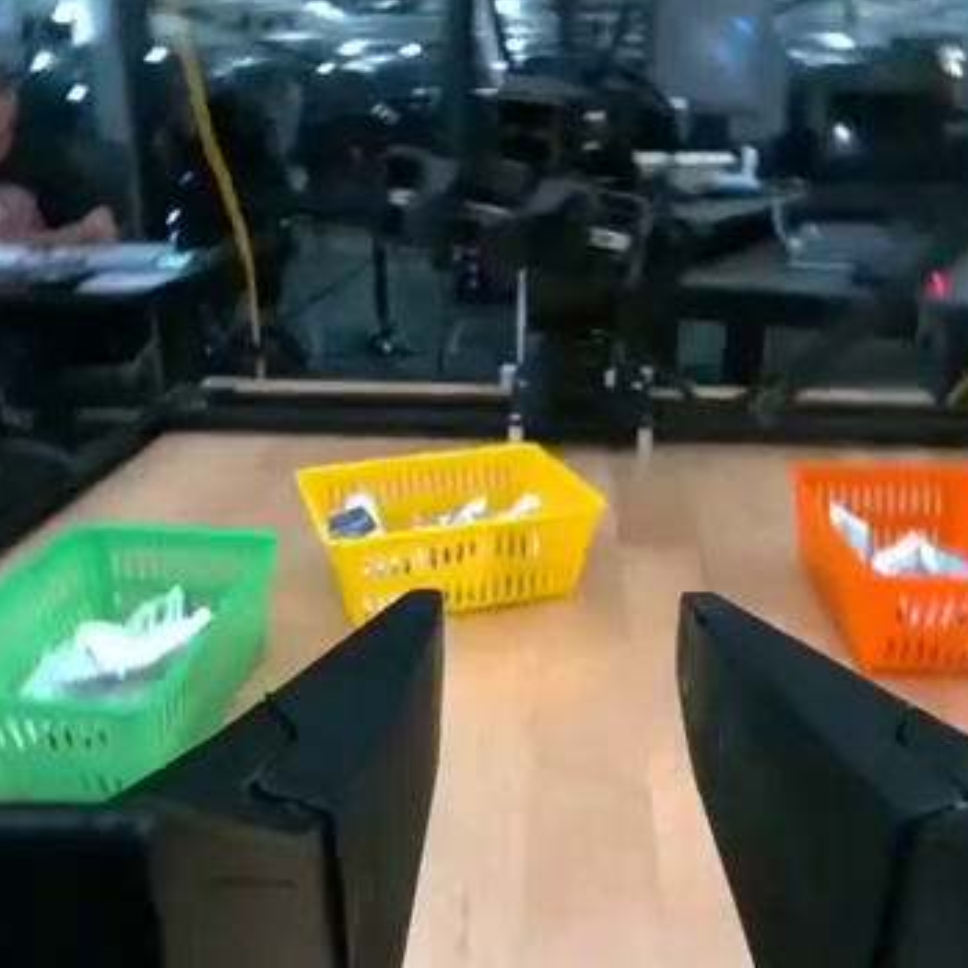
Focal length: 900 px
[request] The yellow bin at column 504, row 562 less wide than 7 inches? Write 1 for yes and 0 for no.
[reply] 1
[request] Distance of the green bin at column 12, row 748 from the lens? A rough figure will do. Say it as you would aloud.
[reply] thirteen inches
